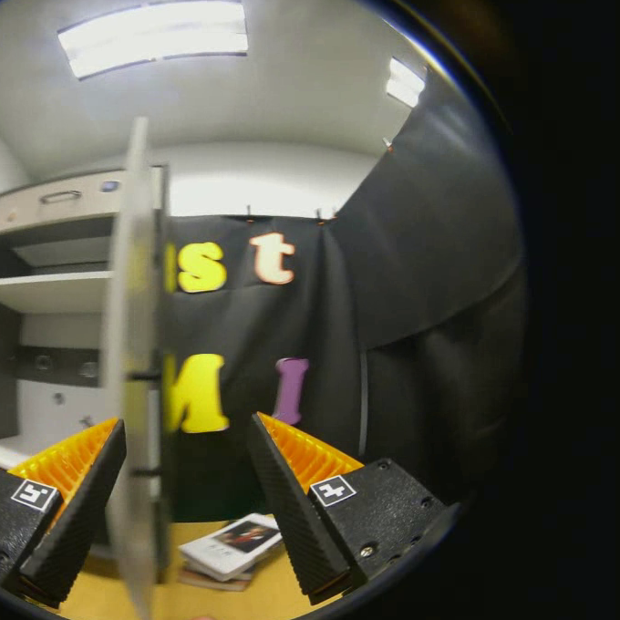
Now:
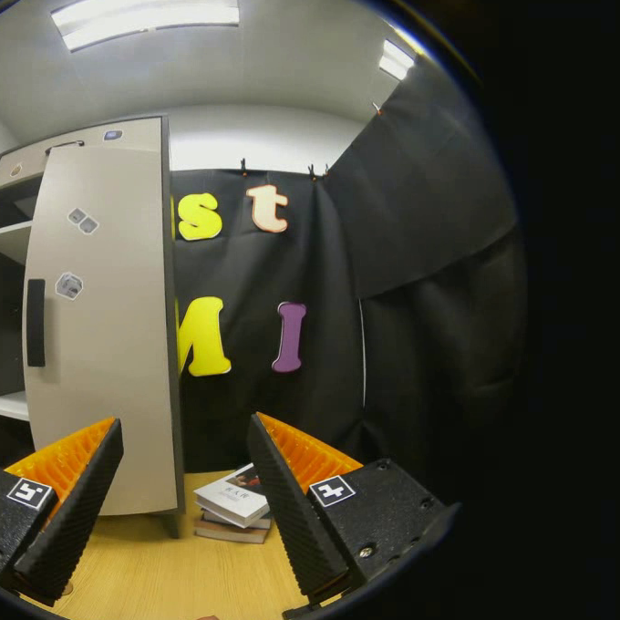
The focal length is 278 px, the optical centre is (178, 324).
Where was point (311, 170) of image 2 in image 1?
[318, 213]
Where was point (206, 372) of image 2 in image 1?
[201, 429]
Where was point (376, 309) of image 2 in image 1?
[379, 361]
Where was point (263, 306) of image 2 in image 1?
[263, 362]
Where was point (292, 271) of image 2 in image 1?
[295, 324]
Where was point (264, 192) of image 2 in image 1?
[270, 241]
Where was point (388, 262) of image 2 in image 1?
[394, 312]
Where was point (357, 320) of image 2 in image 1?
[360, 373]
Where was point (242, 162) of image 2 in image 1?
[247, 207]
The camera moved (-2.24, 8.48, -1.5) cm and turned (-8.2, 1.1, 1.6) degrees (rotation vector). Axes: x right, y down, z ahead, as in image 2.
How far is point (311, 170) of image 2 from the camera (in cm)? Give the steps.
In image 1: (318, 213)
Lens distortion: too large to triangulate
Depth ≈ 102.2 cm
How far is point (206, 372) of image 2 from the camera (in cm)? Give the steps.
In image 1: (201, 429)
Lens distortion: too large to triangulate
Depth ≈ 95.8 cm
